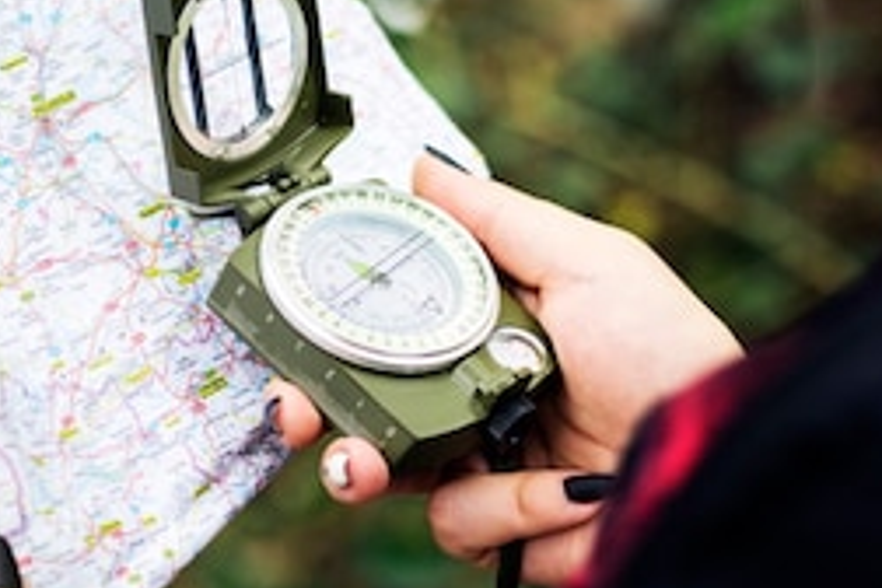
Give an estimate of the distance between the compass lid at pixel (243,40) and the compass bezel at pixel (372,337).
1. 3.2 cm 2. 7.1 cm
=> 2. 7.1 cm
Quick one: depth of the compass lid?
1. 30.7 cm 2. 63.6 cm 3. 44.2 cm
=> 2. 63.6 cm
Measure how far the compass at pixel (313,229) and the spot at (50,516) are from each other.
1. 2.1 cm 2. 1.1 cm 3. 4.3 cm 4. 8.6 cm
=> 4. 8.6 cm
